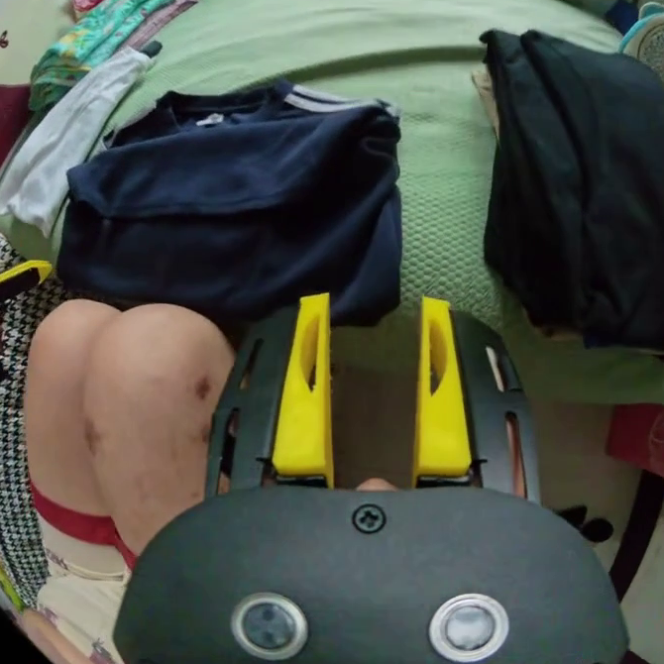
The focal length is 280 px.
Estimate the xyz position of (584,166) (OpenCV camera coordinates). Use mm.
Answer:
(157, -104, 106)

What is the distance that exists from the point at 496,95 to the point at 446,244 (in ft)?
0.562

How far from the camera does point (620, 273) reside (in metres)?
0.089

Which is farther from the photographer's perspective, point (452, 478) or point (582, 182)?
point (582, 182)

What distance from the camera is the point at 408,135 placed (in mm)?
225

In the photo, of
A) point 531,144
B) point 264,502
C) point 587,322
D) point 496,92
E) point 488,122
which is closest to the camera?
point 264,502

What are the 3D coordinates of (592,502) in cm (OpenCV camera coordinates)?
(73.3, 54.2, 48.7)

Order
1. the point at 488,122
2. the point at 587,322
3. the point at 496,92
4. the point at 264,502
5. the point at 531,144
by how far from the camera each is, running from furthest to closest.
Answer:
the point at 488,122
the point at 496,92
the point at 531,144
the point at 587,322
the point at 264,502

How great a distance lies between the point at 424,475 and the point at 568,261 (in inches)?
4.98

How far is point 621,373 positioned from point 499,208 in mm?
218

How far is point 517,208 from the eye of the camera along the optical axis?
0.484 feet

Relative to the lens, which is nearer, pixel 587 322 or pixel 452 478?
pixel 452 478

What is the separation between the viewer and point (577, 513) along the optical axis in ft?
1.615

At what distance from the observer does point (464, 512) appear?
0.045 m

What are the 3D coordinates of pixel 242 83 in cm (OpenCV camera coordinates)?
(-13.9, -32.8, 27.5)

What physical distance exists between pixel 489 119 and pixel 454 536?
346 mm

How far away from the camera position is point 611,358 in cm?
17.5

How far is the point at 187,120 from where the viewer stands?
26.7cm

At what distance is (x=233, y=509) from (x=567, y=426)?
0.849m

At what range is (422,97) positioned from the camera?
0.227 metres

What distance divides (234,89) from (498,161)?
0.339 m

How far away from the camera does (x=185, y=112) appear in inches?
10.46
